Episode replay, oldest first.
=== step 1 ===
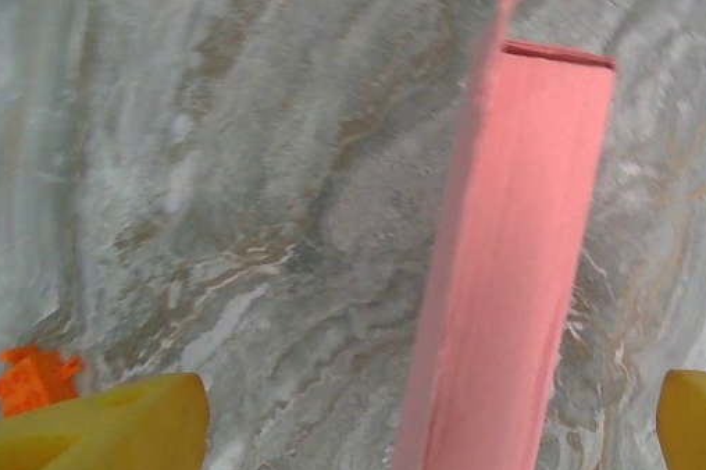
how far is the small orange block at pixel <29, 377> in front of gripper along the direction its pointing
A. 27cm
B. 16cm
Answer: B. 16cm
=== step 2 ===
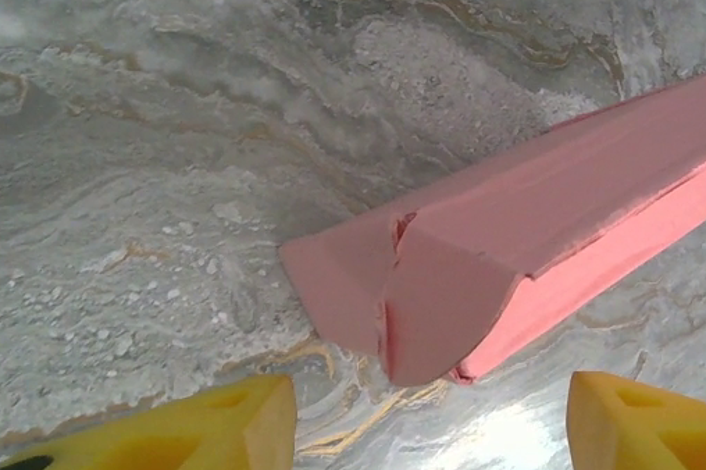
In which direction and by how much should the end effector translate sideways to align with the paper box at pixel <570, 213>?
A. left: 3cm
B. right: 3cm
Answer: B. right: 3cm
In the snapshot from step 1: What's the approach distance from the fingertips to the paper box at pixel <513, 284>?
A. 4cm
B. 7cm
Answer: B. 7cm
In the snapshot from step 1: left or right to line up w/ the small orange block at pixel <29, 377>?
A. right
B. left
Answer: B. left
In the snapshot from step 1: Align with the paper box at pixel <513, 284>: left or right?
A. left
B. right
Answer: B. right
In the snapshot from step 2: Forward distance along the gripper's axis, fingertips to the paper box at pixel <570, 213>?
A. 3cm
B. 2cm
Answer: A. 3cm
